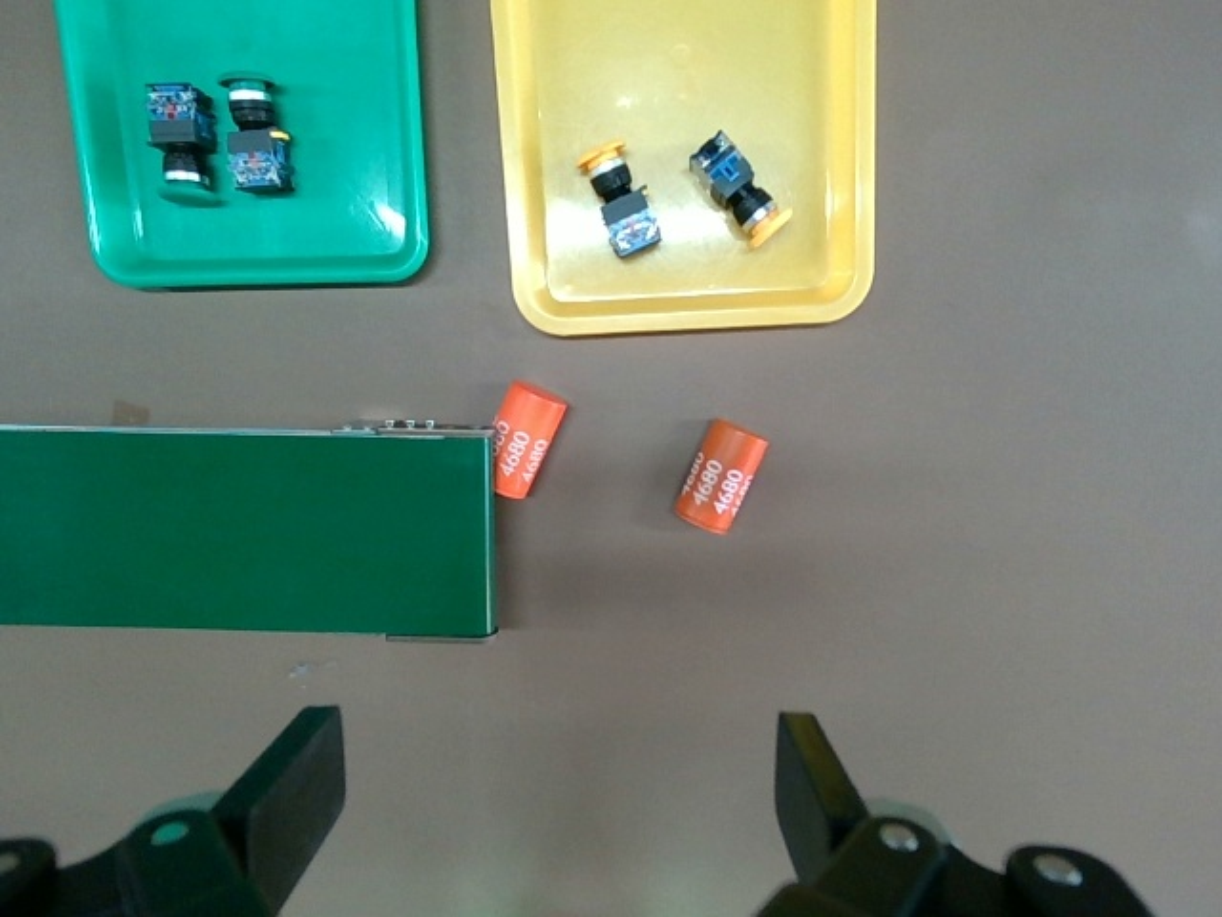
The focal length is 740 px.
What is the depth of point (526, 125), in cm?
53.3
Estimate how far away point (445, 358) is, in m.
0.578
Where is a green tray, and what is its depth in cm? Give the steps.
Pixel: (340, 62)
Endpoints: (78, 144), (421, 138)
Apparent size = √((421 - 78)² + (144 - 138)²) = 343 px
Physical size ≈ 25.2 cm
Depth = focal length × physical size / apparent size = 740 × 25.2 / 343 = 54.4 cm
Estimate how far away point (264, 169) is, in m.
0.531
